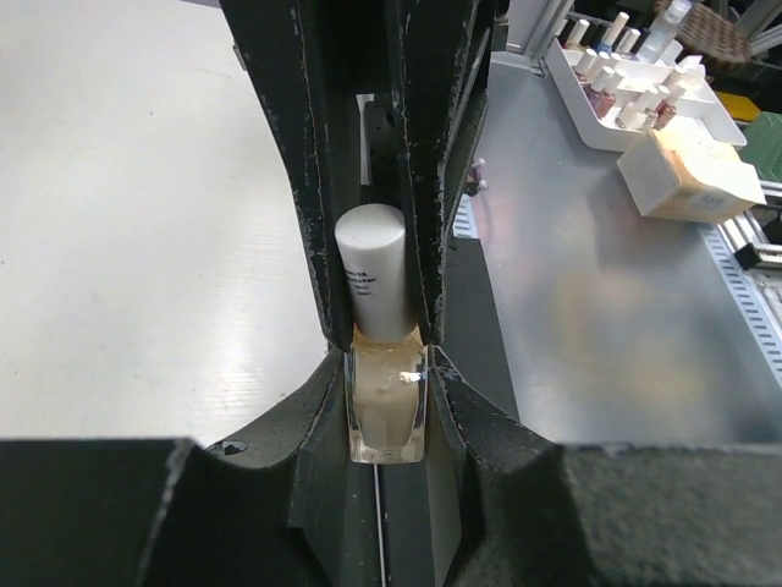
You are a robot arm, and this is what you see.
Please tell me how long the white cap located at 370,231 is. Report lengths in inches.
1.3 in
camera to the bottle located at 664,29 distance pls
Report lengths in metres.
0.735 m
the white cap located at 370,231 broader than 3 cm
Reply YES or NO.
NO
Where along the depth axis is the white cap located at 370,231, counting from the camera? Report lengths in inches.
3.8 in
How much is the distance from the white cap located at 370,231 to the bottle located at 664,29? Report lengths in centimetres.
86.7 cm
